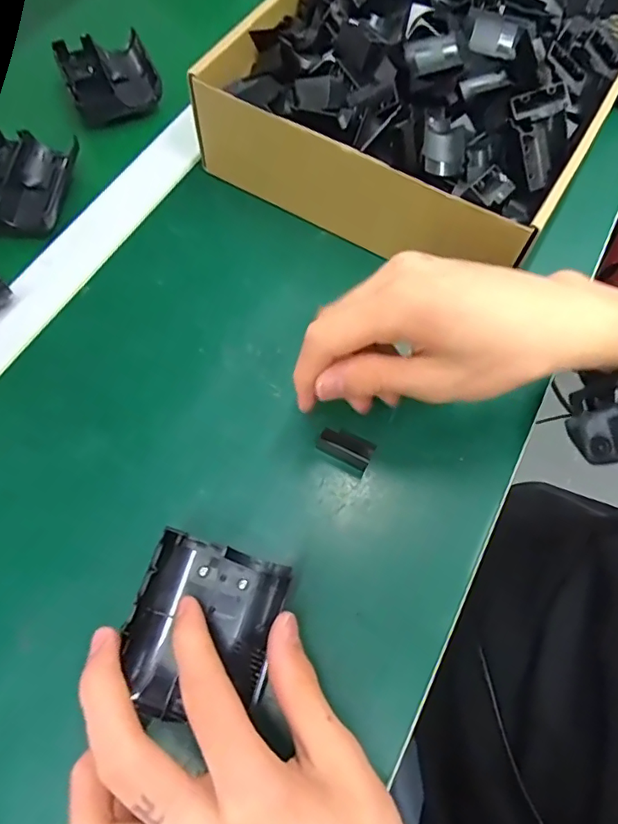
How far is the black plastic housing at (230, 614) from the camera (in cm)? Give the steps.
Edges: (228, 546), (171, 722)
Real span ≈ 8.9 cm
Span in the image = √((228 − 171)² + (722 − 546)²) = 185 px
Focal length ≈ 520 px
Distance from the camera = focal length × real span / span in the image = 520 × 8.9 / 185 = 25.0 cm
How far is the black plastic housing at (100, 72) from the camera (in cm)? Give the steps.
Edges: (66, 86), (152, 64)
Real span ≈ 7.0 cm
Span in the image = √((152 − 66)² + (86 − 64)²) = 89 px
Distance from the camera = focal length × real span / span in the image = 520 × 7.0 / 89 = 40.9 cm
